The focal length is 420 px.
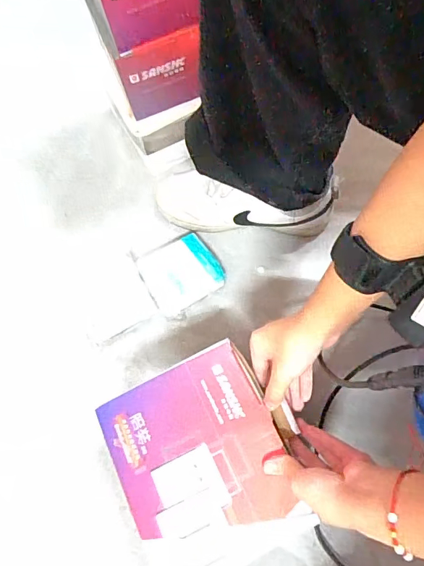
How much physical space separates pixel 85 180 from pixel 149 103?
0.168 m

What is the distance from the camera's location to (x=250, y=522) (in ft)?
1.265

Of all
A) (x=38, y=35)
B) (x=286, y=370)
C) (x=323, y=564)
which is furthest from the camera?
(x=38, y=35)

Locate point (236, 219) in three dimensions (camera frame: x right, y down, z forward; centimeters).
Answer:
(3.3, -8.3, 55.4)

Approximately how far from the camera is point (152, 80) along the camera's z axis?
20.00 inches

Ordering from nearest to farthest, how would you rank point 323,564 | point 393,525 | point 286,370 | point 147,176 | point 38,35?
point 393,525 → point 286,370 → point 323,564 → point 38,35 → point 147,176

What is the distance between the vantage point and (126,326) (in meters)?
0.544

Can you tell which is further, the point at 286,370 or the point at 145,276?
the point at 145,276

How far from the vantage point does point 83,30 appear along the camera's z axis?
50.0 cm

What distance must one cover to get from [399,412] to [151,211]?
425mm

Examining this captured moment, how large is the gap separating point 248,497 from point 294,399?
103 millimetres

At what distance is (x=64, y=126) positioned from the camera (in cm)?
64.5

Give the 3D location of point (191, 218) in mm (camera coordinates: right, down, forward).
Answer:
(-28, -88, 581)

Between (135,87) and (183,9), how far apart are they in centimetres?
10.2

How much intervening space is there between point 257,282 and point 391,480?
311mm

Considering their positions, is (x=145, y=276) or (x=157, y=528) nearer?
(x=157, y=528)

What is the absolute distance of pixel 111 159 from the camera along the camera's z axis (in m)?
0.645

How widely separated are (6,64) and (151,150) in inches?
9.02

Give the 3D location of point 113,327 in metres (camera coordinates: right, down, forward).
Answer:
(-0.127, 0.057, 0.544)

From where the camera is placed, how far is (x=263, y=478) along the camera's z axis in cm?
39.2

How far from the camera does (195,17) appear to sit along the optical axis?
1.523ft

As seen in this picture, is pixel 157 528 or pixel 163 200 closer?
pixel 157 528

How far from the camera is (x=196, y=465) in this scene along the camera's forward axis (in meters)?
0.395
